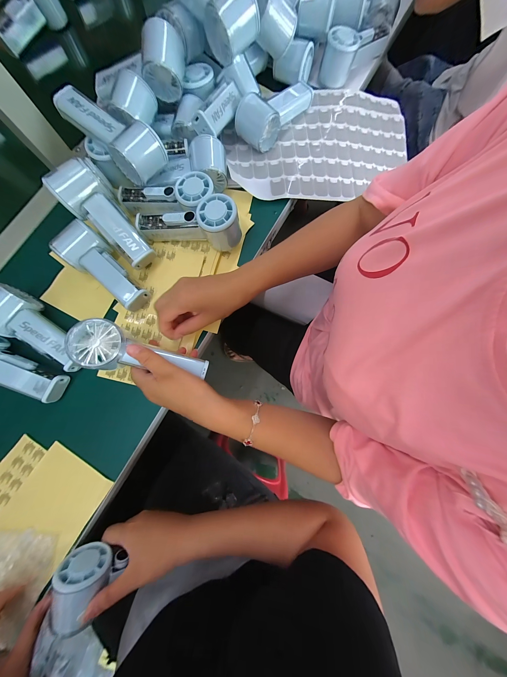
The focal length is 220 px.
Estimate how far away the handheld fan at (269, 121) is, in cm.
37.3
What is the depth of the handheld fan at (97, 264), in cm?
32.1
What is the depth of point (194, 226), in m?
0.306
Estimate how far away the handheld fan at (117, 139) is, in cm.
32.1
